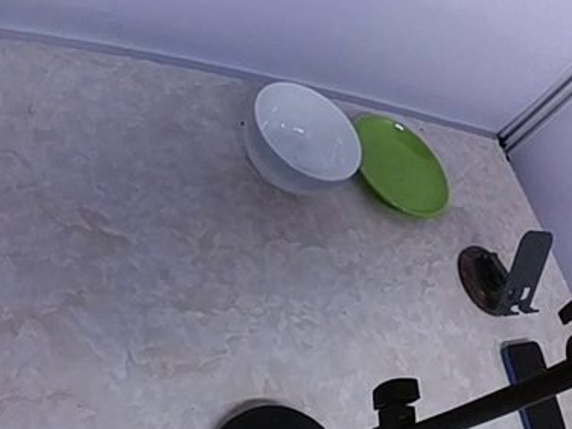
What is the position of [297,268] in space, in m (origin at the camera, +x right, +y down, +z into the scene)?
(0.010, 0.049, 0.489)

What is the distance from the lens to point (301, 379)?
0.427 meters

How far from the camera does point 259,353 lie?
42.0 cm

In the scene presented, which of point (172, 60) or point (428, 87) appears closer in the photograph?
point (172, 60)

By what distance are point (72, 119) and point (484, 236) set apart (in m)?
0.518

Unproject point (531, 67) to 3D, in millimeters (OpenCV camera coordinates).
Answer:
(384, -229, 760)

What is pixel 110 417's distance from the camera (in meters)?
0.335

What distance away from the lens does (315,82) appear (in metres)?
0.687

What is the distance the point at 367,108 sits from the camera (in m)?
0.692

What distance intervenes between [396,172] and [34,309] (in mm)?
441

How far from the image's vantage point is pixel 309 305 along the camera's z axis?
1.556ft

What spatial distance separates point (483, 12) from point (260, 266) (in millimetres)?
449

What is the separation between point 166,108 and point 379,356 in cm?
31.4

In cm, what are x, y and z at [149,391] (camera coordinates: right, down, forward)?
(-9.7, 12.6, 36.0)

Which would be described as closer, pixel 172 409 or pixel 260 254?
pixel 172 409

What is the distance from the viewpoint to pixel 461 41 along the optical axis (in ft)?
2.218

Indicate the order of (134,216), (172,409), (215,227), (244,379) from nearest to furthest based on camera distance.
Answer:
(172,409)
(244,379)
(134,216)
(215,227)

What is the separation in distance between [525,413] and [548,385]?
1.315 feet

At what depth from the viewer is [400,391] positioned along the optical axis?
280mm

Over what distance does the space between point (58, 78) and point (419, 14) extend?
0.426 metres

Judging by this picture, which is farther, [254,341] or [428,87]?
[428,87]

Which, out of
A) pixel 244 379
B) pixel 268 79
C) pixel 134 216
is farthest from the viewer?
pixel 268 79

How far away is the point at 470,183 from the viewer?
733mm
